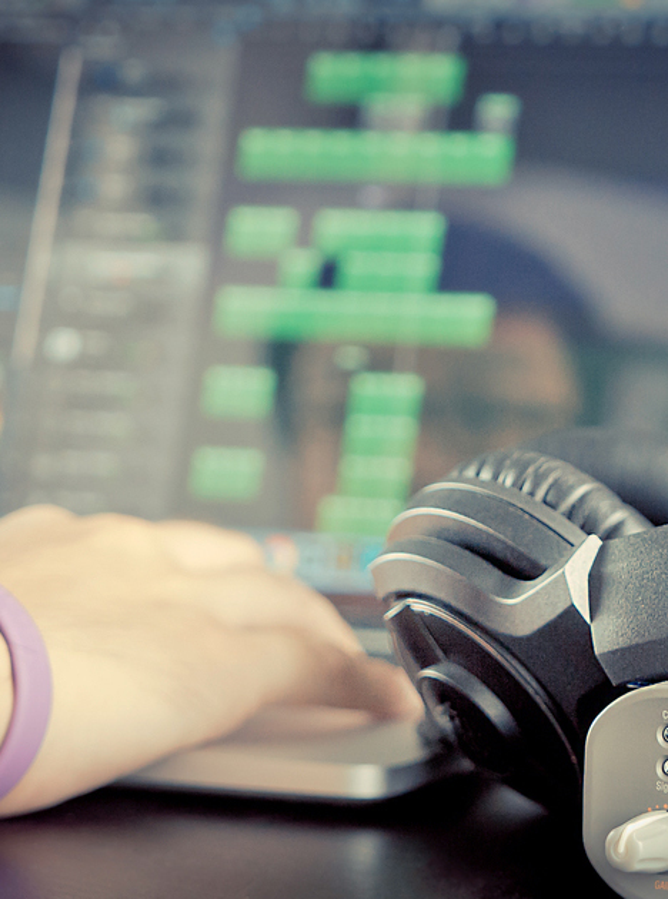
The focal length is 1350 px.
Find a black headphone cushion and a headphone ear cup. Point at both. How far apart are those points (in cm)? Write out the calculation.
Black headphone cushion: at (558, 490), depth ≈ 36.5 cm
Headphone ear cup: at (505, 610), depth ≈ 34.8 cm
Difference across the image ≈ 3.5 cm
Depth difference = 36.5 - 34.8 = 1.7 cm
Straight-line distance = sqrt(difference across the image^2 + depth difference^2) = sqrt(3.5^2 + 1.7^2) = 3.9 cm
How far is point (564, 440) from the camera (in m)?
0.394
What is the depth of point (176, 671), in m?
0.407
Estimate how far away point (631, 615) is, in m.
0.331
